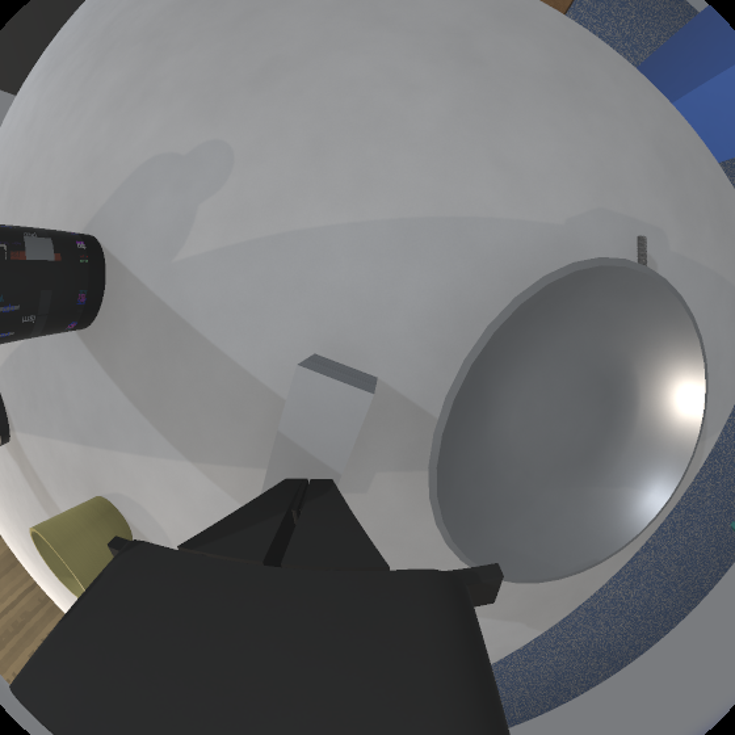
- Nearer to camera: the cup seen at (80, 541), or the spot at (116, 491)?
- The cup seen at (80, 541).
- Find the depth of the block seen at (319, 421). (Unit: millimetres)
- 117 millimetres.
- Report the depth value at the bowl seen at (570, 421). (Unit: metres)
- 0.132 metres.
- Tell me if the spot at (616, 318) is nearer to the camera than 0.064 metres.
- Nope.
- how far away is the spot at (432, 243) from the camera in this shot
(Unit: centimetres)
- 12.6 centimetres.
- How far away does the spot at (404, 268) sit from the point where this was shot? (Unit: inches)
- 5.1 inches.
